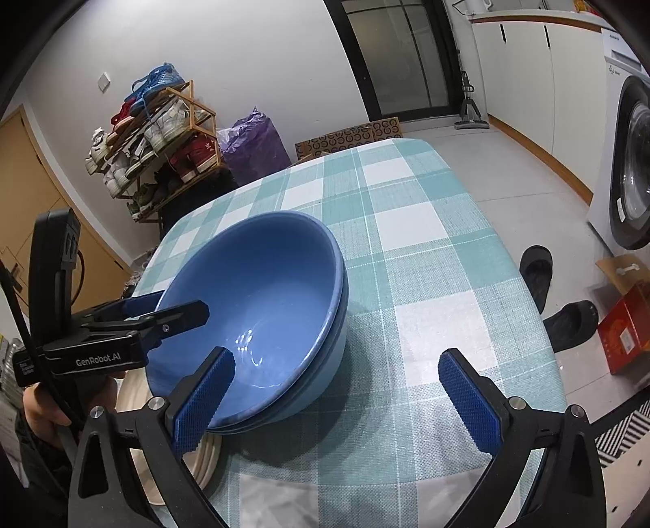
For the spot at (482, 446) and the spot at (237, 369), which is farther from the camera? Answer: The spot at (237, 369)
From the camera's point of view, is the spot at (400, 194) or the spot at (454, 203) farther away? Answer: The spot at (400, 194)
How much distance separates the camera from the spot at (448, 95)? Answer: Approximately 1.293 m
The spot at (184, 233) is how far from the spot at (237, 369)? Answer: Approximately 0.473 m
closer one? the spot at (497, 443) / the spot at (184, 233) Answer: The spot at (497, 443)
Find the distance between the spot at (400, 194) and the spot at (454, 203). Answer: Approximately 0.081 m
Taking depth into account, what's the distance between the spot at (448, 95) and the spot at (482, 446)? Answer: Approximately 2.009 m
